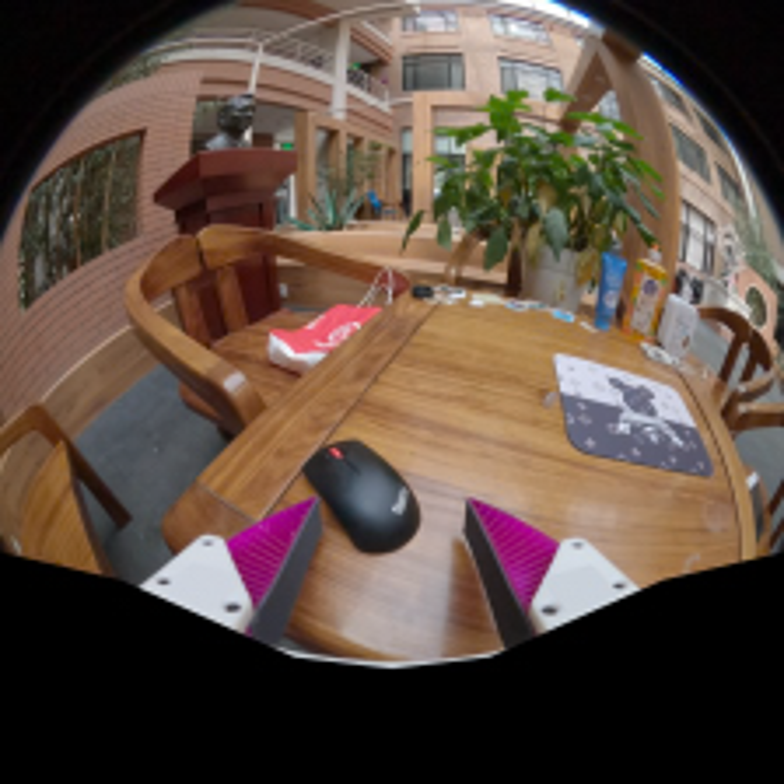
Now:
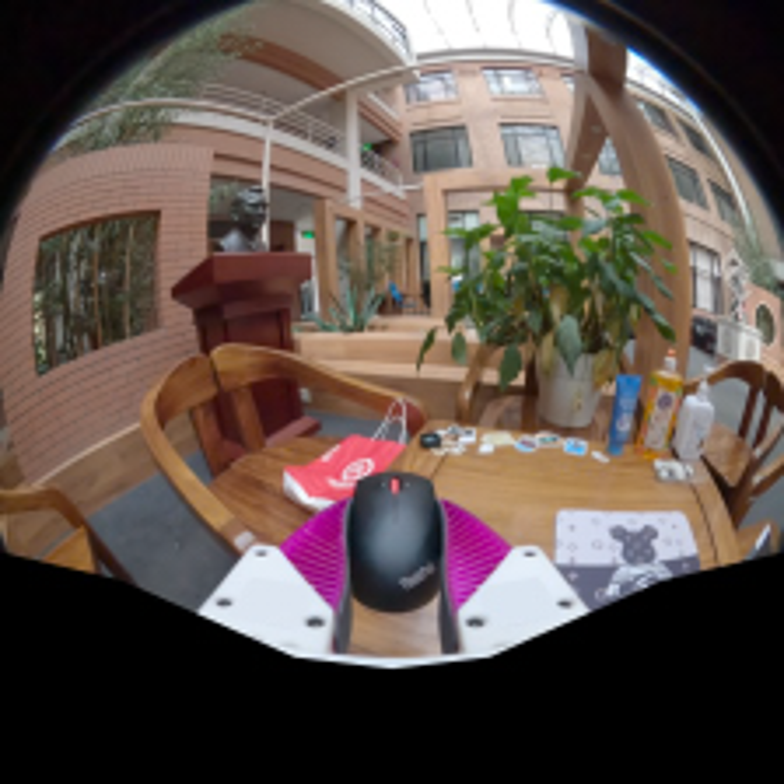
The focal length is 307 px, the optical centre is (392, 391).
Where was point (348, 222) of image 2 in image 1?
[330, 132]
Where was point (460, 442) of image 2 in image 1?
[451, 297]
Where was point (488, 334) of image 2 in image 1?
[474, 220]
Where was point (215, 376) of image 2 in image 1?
[200, 255]
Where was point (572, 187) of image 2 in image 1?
[568, 119]
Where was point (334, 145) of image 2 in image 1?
[322, 64]
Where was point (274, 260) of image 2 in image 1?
[260, 155]
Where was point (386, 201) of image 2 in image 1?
[370, 113]
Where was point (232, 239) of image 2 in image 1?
[218, 141]
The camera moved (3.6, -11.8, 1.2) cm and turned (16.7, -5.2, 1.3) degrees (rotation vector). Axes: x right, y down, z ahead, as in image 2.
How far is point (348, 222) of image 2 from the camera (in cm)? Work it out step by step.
In image 1: (330, 132)
Lens distortion: too large to triangulate
Depth by eye: about 573.9 cm
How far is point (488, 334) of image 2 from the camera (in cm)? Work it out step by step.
In image 1: (474, 220)
Lens distortion: too large to triangulate
Depth by eye: about 98.8 cm
